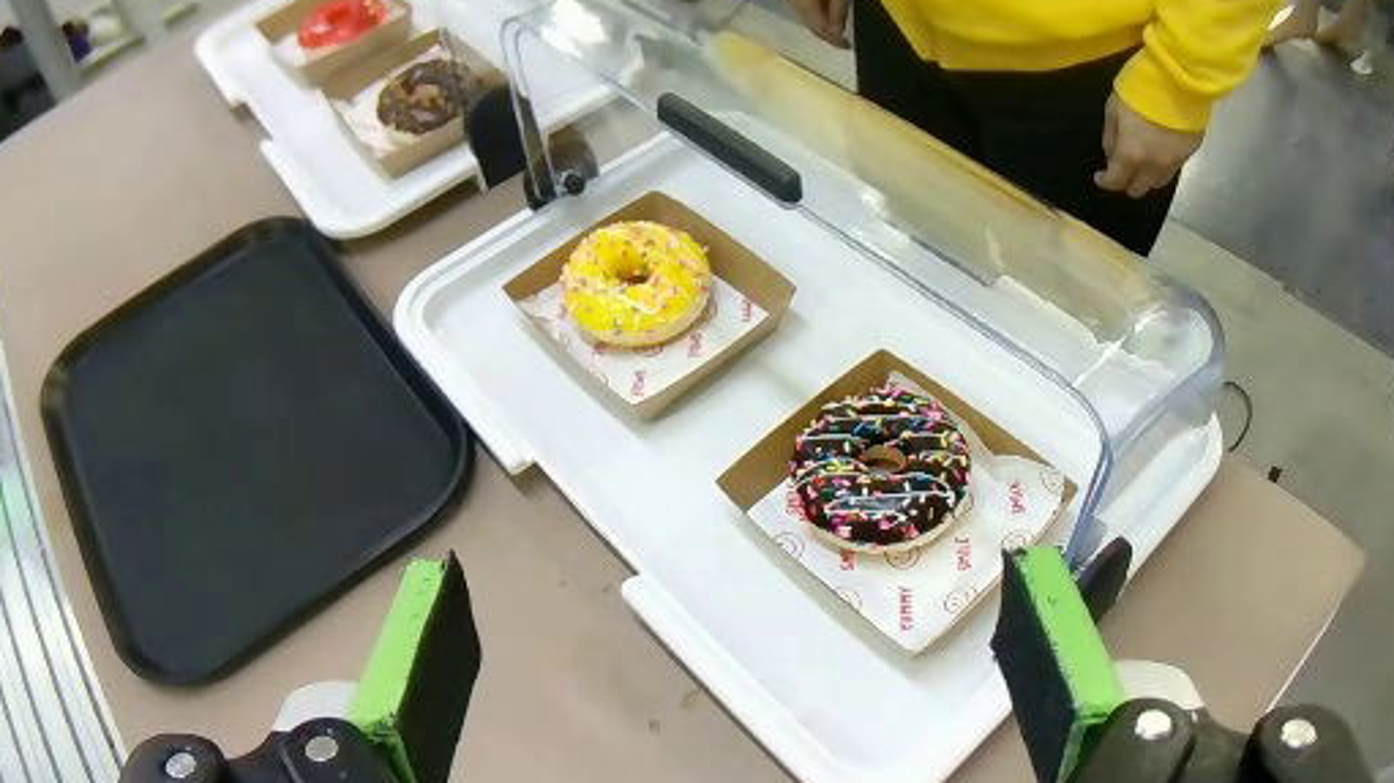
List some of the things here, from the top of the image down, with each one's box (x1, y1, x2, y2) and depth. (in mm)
- brown cardboard box: [319, 33, 505, 177]; 846 mm
- brown cardboard box: [505, 191, 794, 420]; 627 mm
- black tray: [41, 218, 472, 685]; 568 mm
- yellow frosted donut: [562, 221, 712, 346]; 620 mm
- brown cardboard box: [717, 349, 1048, 513]; 519 mm
- chocolate donut with sprinkles: [791, 385, 971, 548]; 492 mm

